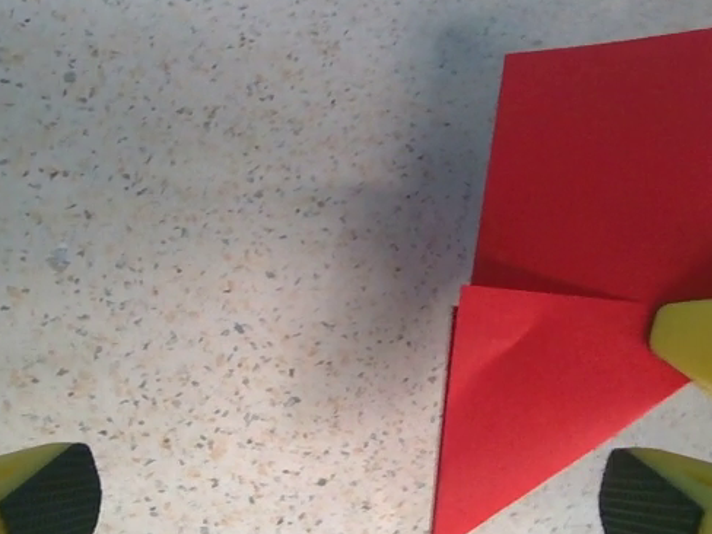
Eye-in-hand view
what's the real distance point (680, 343) to point (123, 439)
(Unit: mm) Number only. 191
Which of point (293, 388) and the sheet at (617, 165) is at the greater distance from the camera? point (293, 388)
Point (329, 407) or point (400, 0): which one is nearer the camera? point (329, 407)
In this picture, how far from the camera is point (237, 231) in mm? Number only. 238
What is the depth value of point (533, 501) in mm? Number only. 291
What's the distance to point (680, 343) from the camera position in mm? Number only. 169
